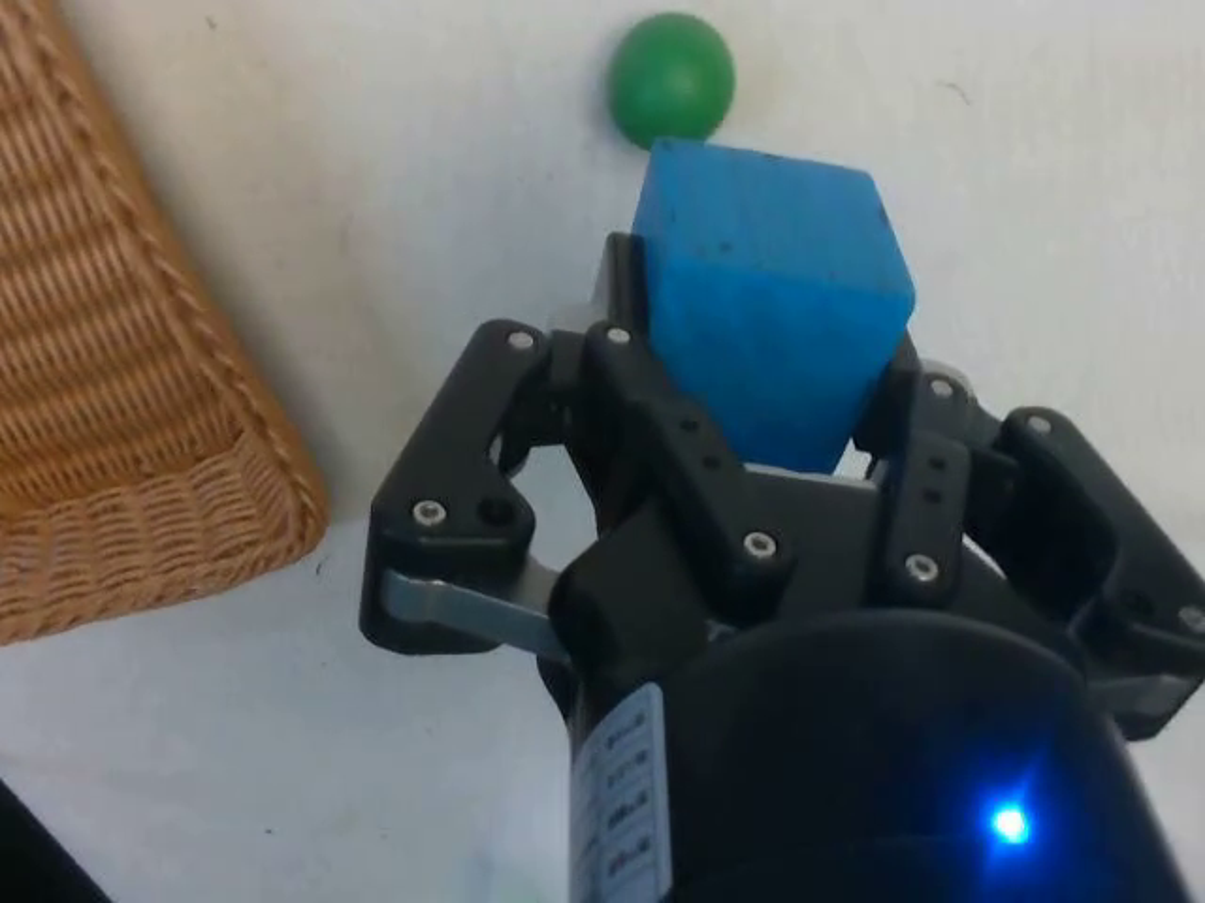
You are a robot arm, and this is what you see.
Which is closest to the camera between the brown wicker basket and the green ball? green ball
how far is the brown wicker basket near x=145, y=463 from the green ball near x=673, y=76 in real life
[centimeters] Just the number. 27.2
